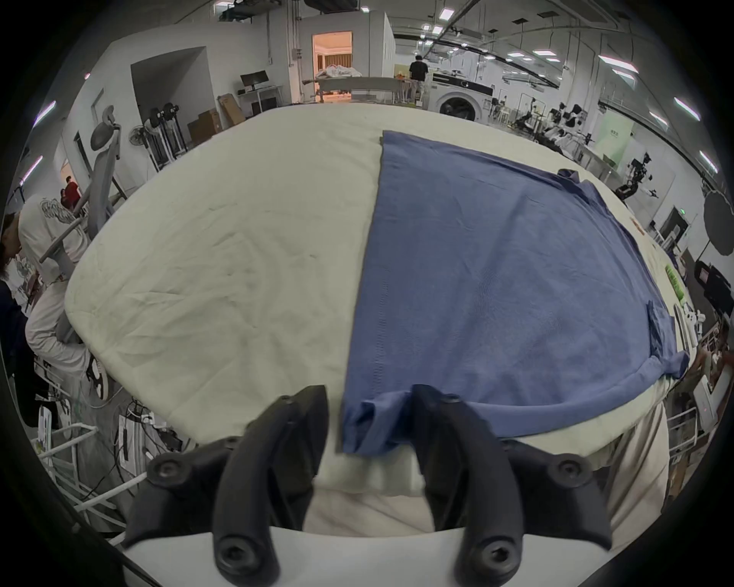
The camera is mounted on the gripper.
Which is at a greater distance from the camera, the point at <237, 409> or the point at <327, 185>?
The point at <327, 185>.
Find the distance between the point at <236, 312> and the camera. A rough figure will do.
5 inches.
Is the point at <196, 183> nearer the camera than the point at <373, 138> is? Yes or no?
Yes.
depth of the point at <397, 306>
A rough figure will do.
6 inches.
How far is the point at <411, 148> from where the picture was taken? A rough figure will do.
13 inches.
